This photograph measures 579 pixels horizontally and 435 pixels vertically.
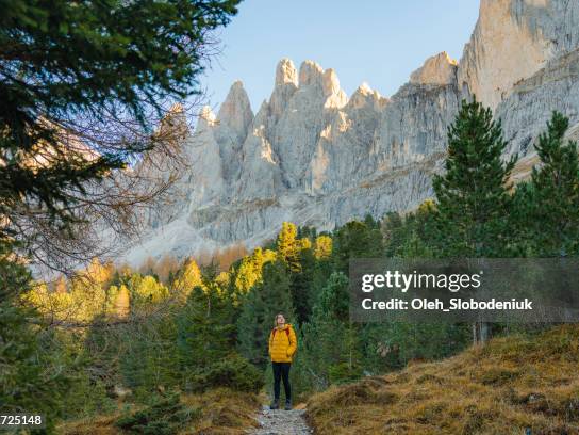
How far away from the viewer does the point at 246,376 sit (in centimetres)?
1316

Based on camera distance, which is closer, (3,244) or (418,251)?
(3,244)

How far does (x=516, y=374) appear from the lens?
10893 mm

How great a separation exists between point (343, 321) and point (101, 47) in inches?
1200

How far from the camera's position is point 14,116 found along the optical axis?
14.8 feet

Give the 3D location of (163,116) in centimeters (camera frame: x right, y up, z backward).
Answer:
(-149, 119, -532)

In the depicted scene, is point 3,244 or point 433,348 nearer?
point 3,244

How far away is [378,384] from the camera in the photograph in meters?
12.5

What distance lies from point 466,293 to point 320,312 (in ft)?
42.7

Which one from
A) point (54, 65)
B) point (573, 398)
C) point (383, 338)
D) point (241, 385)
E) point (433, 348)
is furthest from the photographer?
point (383, 338)

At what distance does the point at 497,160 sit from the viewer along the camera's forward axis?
19.1m

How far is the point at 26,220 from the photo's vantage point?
5.14 metres

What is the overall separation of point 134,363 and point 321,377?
15248 mm

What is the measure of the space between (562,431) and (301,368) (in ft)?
85.2

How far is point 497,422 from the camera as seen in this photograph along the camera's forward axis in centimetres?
743

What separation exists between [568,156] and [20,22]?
20130 mm

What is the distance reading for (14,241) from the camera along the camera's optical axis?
15.3 ft

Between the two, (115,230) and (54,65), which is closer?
(54,65)

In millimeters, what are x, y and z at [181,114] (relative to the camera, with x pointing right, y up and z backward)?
(-1367, 1299, -5714)

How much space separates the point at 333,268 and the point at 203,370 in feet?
96.3

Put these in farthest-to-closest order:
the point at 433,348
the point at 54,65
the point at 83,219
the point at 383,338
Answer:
the point at 383,338
the point at 433,348
the point at 83,219
the point at 54,65

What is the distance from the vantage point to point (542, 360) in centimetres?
1196

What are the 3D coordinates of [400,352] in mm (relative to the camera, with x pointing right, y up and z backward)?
(7116, -8615, -28841)
